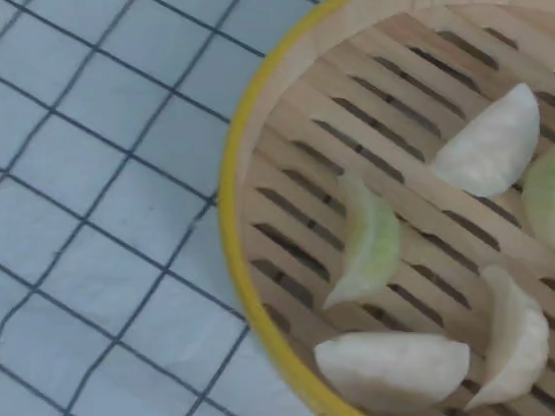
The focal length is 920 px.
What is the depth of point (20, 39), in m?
0.484
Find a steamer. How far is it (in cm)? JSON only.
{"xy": [230, 219], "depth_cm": 36.9}
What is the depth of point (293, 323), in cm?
39.1
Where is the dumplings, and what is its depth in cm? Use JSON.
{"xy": [495, 142], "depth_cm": 40.5}
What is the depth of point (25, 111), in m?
0.470
